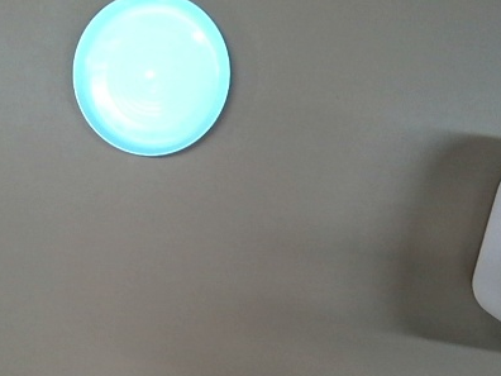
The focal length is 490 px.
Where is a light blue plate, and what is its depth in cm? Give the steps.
Location: (152, 56)
Edges: (74, 73), (229, 73)
Apparent span = 229 - 74 = 155 px
Physical span: about 18.4 cm
Distance = focal length * physical span / apparent span = 490 * 18.4 / 155 = 58.2 cm
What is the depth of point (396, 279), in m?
0.61
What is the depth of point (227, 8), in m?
0.57
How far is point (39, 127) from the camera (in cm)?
60.9
